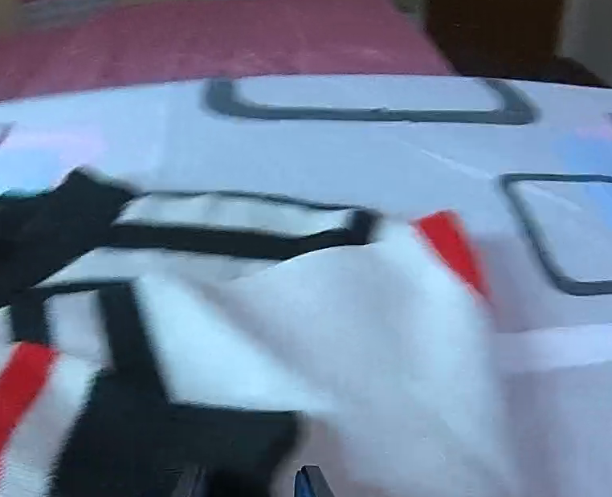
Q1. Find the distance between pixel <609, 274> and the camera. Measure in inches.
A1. About 10.6 inches from the camera.

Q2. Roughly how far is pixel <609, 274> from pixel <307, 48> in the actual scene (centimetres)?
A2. Approximately 115.2 centimetres.

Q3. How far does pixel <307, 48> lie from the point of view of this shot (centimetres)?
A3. It's 131.4 centimetres away.

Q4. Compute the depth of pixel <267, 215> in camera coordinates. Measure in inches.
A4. 11.3 inches.

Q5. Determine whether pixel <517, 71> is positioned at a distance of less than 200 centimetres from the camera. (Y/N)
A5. N

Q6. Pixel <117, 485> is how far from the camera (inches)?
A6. The depth is 6.2 inches.

